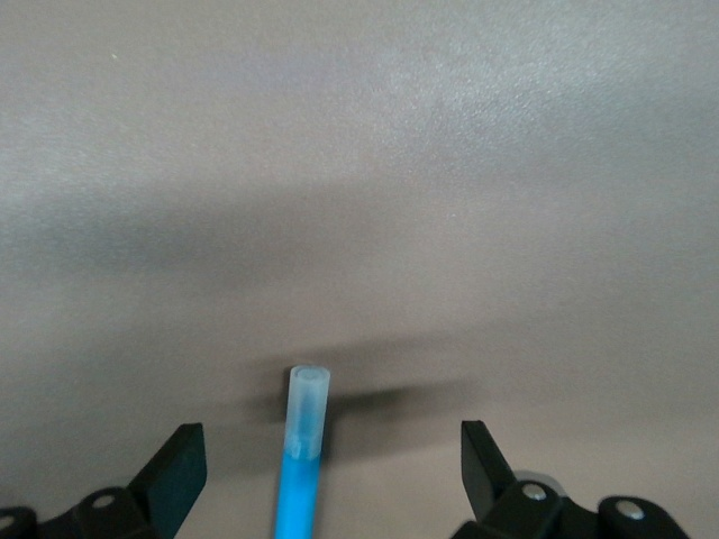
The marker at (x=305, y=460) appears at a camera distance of 17.2cm.
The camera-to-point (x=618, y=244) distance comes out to 16.7cm.
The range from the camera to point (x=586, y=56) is 15.0cm.
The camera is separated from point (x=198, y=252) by 15.9cm.
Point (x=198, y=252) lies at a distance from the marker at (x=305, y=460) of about 9.1cm.
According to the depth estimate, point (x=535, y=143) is 15.6cm from the camera.
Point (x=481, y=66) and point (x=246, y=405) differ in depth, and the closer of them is point (x=481, y=66).
